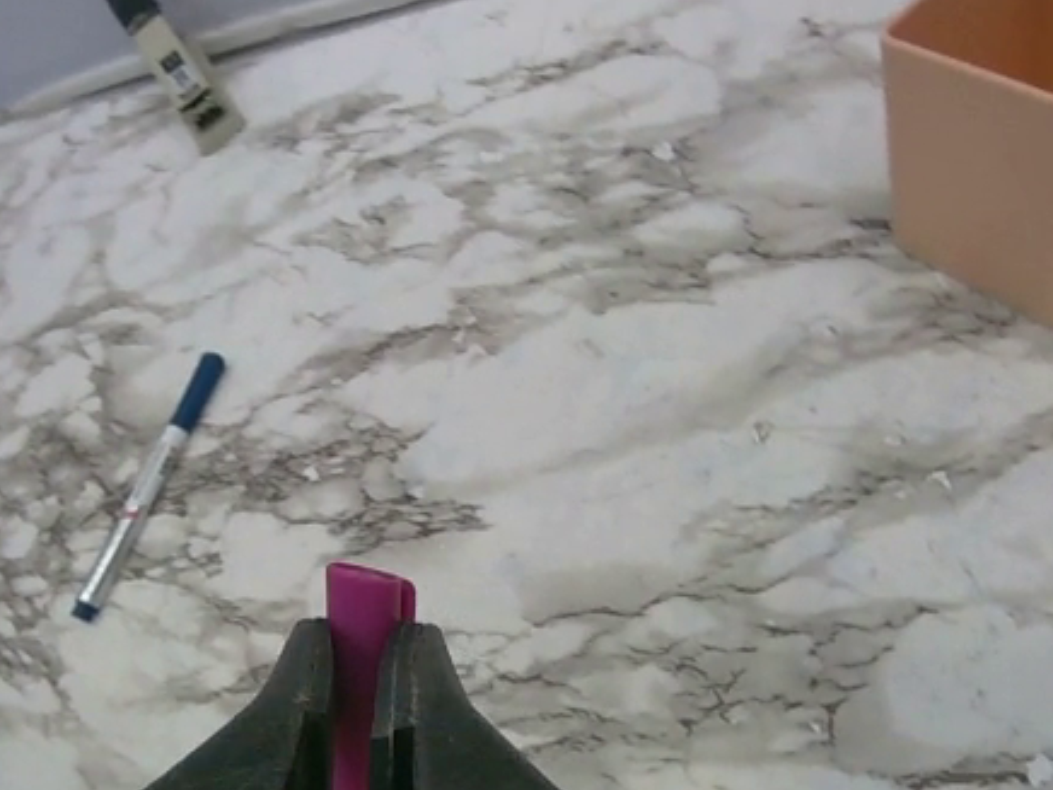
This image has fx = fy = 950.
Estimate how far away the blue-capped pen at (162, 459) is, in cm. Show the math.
True span ≈ 14.0 cm
Opposite edges: (81, 617), (216, 355)
Apparent span = √((216 − 81)² + (617 − 355)²) = 295 px
Distance from the camera = focal length × true span / apparent span = 950 × 14.0 / 295 = 45.1 cm
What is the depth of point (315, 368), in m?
0.44
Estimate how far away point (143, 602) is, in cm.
42.0
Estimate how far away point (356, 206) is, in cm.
48.4
